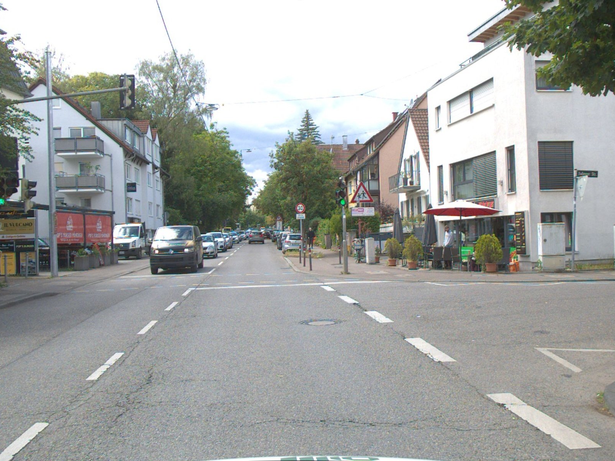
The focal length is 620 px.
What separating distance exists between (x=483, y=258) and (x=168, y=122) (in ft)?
178

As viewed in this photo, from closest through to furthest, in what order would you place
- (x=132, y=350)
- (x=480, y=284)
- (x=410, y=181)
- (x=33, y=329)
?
(x=132, y=350), (x=33, y=329), (x=480, y=284), (x=410, y=181)

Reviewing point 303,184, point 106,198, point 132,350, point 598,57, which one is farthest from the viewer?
point 106,198

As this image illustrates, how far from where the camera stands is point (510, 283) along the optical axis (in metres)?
17.6

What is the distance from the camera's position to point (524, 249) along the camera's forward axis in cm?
2229

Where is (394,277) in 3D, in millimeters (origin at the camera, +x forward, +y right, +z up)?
(20582, 2883, -1470)

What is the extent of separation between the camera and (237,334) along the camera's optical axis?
9.62m

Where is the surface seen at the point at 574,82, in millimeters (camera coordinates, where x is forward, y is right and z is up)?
(7235, 3089, 1637)

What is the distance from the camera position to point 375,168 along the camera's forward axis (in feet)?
177

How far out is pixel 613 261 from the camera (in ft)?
72.1

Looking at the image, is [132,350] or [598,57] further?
[132,350]

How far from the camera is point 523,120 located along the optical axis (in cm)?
2225

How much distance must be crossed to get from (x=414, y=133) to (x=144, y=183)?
2614cm

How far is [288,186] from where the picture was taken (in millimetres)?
38459

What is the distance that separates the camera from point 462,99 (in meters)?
27.3

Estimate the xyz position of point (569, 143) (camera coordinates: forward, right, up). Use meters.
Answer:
(22.44, 9.42, 2.99)

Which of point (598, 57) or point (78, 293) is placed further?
point (78, 293)

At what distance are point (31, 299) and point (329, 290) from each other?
7527mm

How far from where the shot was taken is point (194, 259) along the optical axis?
1004 inches

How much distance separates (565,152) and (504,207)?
9.49ft

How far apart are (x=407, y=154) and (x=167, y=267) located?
23.2m

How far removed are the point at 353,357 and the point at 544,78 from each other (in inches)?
167

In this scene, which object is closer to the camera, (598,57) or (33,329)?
(598,57)
